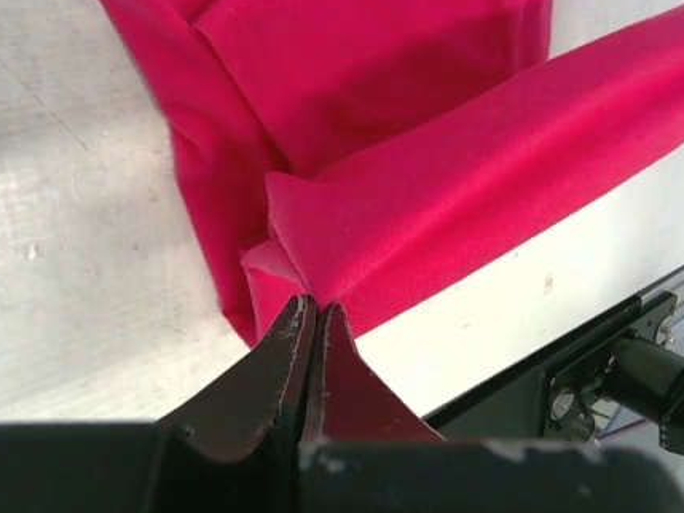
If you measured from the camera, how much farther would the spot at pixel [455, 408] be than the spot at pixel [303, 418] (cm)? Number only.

35.5

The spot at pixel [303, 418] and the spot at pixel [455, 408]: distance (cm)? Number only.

37.4

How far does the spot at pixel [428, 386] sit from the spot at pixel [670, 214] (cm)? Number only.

29.2

